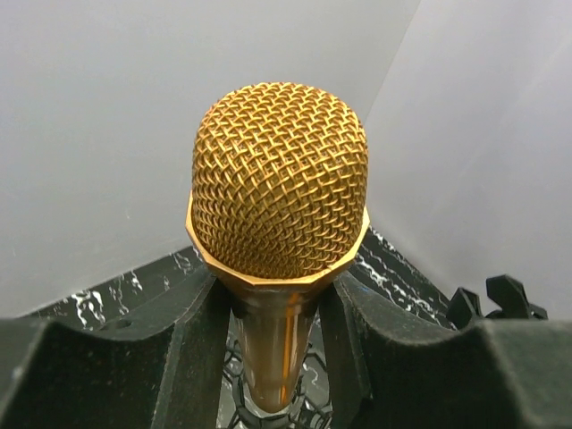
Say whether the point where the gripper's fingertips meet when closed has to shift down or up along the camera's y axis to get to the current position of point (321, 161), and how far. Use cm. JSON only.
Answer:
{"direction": "up", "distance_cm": 3.0}

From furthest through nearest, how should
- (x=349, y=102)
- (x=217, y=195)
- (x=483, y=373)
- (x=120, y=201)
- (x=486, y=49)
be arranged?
(x=349, y=102) → (x=486, y=49) → (x=120, y=201) → (x=217, y=195) → (x=483, y=373)

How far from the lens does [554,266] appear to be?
0.575 m

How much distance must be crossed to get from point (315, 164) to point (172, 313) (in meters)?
0.047

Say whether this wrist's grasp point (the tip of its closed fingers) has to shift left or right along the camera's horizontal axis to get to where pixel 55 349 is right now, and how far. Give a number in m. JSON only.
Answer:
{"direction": "left", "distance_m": 0.020}

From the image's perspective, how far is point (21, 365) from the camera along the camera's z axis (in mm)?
32

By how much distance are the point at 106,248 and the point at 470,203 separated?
2.131 ft

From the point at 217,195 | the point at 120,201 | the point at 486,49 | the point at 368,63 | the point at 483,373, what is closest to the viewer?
the point at 483,373

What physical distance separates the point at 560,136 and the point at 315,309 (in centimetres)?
61.4

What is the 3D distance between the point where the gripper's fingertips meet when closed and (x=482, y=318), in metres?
0.280

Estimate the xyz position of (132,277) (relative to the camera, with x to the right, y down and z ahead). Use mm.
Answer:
(-261, 107, 619)

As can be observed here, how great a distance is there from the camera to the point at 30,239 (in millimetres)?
464

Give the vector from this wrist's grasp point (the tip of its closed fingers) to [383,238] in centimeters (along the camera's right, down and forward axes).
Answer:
(24.3, 3.0, 66.0)

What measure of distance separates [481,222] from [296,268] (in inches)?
26.64

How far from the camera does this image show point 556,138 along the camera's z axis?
0.522 metres

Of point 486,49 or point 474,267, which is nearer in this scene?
point 486,49

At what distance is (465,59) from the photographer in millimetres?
586

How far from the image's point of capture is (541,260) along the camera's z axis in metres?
0.588

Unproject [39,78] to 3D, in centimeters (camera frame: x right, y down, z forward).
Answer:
(-24.1, -14.0, 34.8)

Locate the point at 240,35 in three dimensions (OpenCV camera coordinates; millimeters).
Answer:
(-51, -239, 457)

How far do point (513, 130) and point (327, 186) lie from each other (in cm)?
62.8

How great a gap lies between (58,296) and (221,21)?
48.7 centimetres

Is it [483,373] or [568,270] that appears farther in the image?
[568,270]

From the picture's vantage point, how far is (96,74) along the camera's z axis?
37.9 cm

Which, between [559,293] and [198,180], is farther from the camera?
[559,293]

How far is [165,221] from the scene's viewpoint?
0.608m

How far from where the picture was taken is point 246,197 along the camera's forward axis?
74 mm
